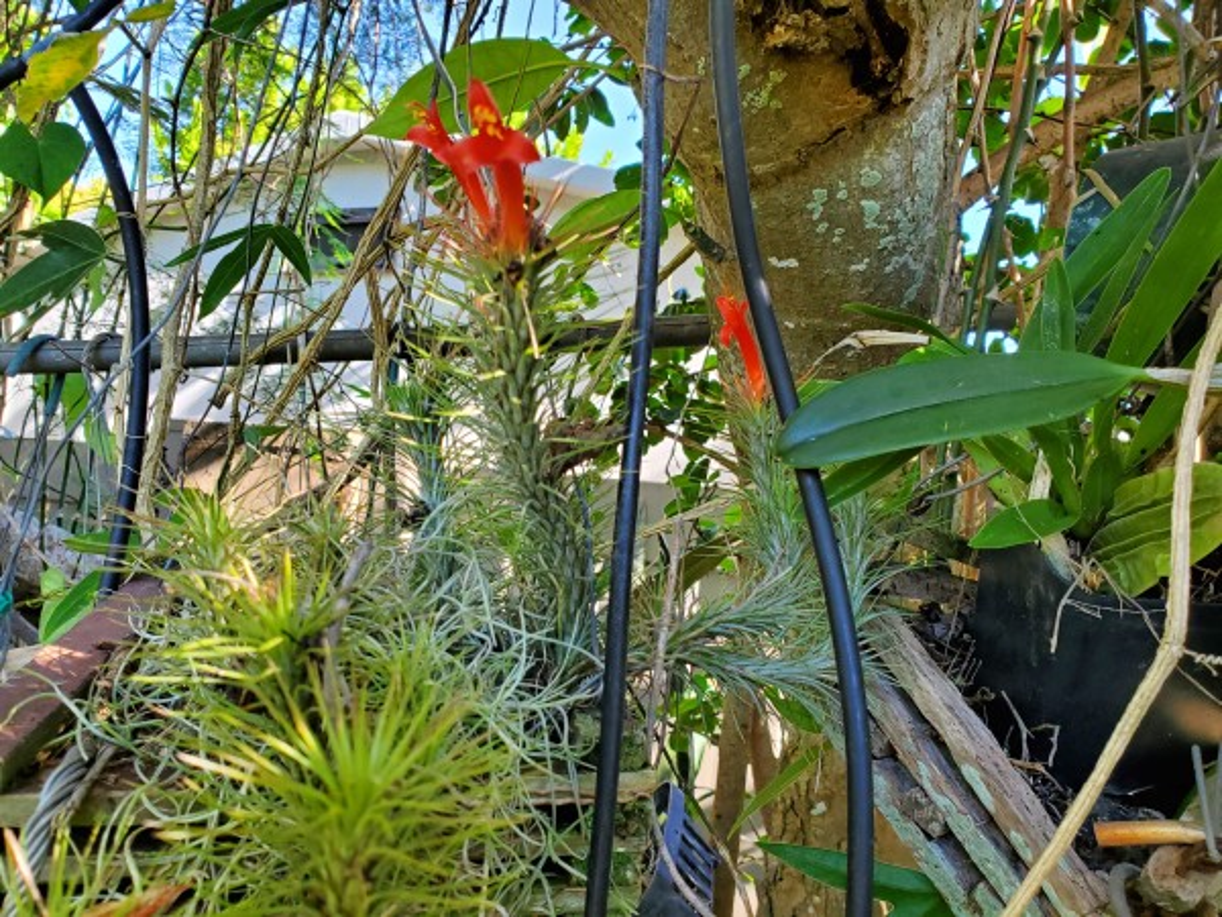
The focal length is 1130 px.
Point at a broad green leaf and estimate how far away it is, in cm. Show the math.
Location: (946, 404)
Edges: (783, 433), (1141, 371)
Size in the image = sqrt((1141 - 783)^2 + (433 - 371)^2) = 363 px
Physical size: about 13.7 cm
Distance from the camera = focal length * physical size / size in the image = 1130 * 13.7 / 363 = 42.6 cm
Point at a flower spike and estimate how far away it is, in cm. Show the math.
Location: (744, 343)
Edges: (726, 296), (762, 398)
Size in the image = sqrt((762 - 726)^2 + (398 - 296)^2) = 108 px
Physical size: about 4.9 cm
Distance from the camera = focal length * physical size / size in the image = 1130 * 4.9 / 108 = 51.3 cm
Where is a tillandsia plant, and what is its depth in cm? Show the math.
Location: (514, 378)
Edges: (473, 80), (559, 675)
Size in the image = sqrt((559 - 473)^2 + (675 - 80)^2) = 601 px
Physical size: about 20.9 cm
Distance from the camera = focal length * physical size / size in the image = 1130 * 20.9 / 601 = 39.3 cm
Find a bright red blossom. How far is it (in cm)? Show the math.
Location: (479, 157)
Edges: (434, 102), (526, 249)
Size in the image = sqrt((526 - 434)^2 + (249 - 102)^2) = 173 px
Physical size: about 5.6 cm
Distance from the camera = focal length * physical size / size in the image = 1130 * 5.6 / 173 = 36.6 cm
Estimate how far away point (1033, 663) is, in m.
0.548
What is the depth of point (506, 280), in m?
0.370
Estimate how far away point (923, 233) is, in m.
0.687
